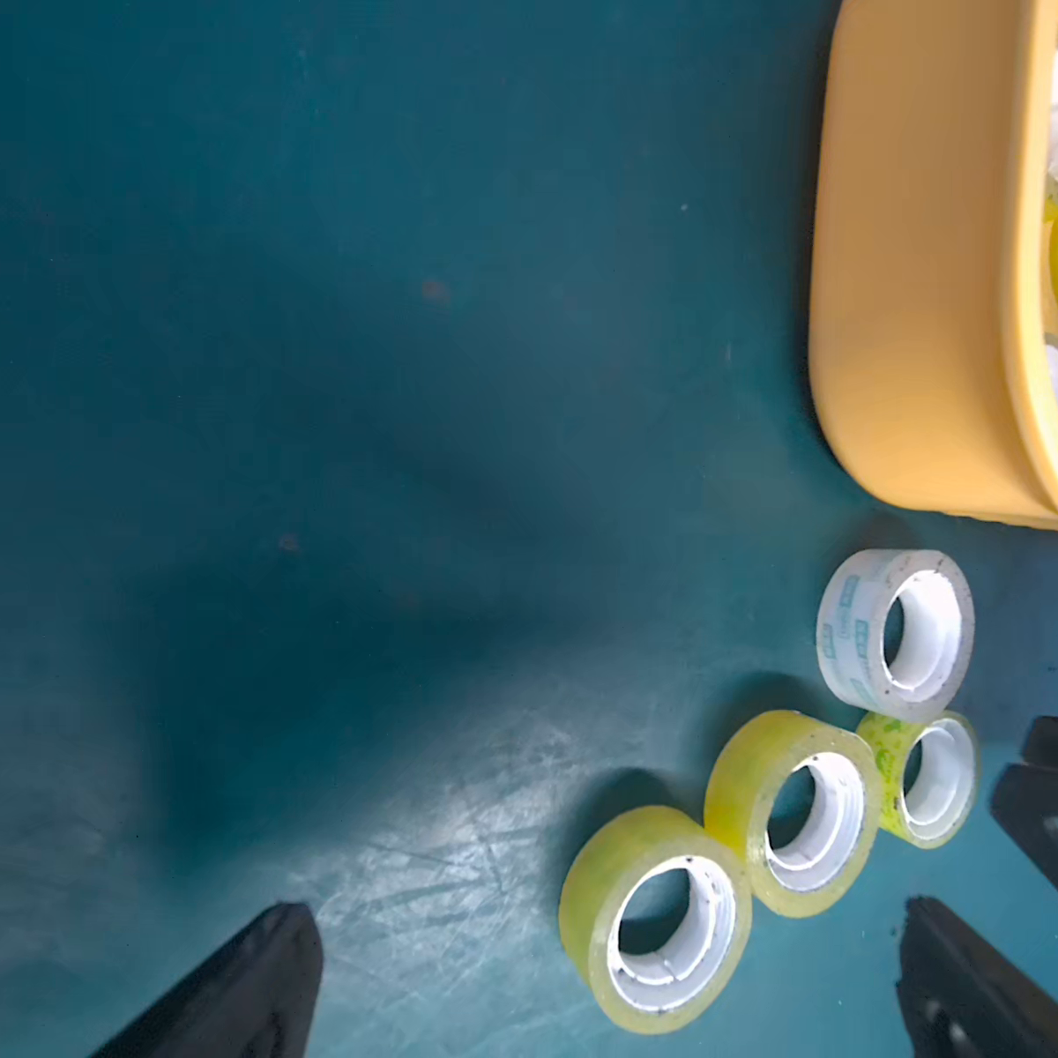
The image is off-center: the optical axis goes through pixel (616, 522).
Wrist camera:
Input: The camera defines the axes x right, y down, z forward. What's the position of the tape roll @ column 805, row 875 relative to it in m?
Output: (0.052, 0.077, 0.157)
